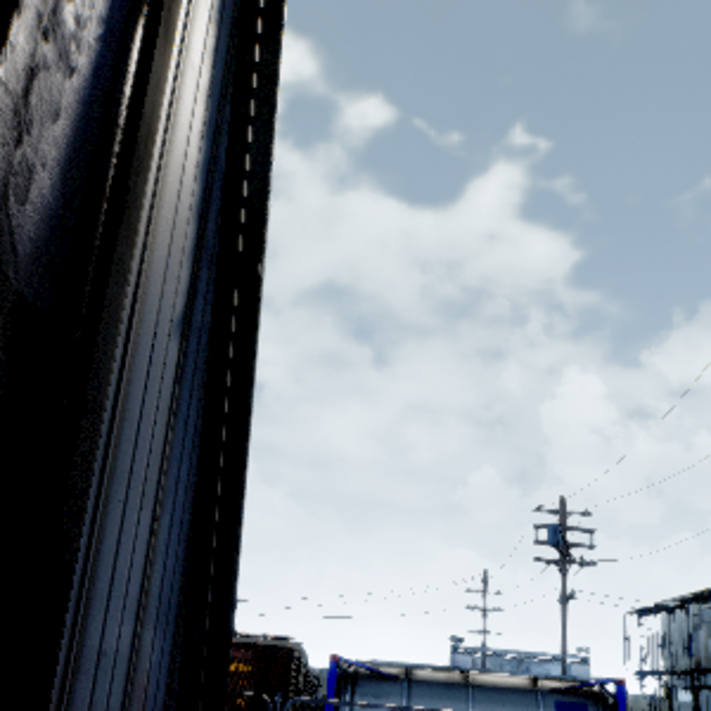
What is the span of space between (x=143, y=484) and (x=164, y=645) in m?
1.77

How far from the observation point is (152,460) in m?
5.91

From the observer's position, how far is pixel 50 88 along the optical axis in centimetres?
391

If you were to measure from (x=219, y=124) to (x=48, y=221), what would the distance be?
4087 millimetres

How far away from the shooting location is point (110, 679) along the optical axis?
5.09 metres

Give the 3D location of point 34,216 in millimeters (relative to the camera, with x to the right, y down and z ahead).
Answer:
(-1561, -646, 3751)

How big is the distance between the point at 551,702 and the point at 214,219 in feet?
47.4

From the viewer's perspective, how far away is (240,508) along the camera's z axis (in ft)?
25.9

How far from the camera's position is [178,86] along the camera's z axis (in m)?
6.24

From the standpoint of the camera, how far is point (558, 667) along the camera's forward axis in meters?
61.2

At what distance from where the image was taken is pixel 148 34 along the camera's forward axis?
5.07 meters

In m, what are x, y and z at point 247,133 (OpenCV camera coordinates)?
(-1.20, -2.37, 8.63)

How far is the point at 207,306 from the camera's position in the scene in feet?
24.7

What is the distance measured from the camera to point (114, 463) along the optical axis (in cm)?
505

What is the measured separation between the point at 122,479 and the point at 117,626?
1.06 m

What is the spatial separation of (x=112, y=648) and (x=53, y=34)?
383cm

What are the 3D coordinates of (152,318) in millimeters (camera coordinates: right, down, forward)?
(-1541, -243, 5775)
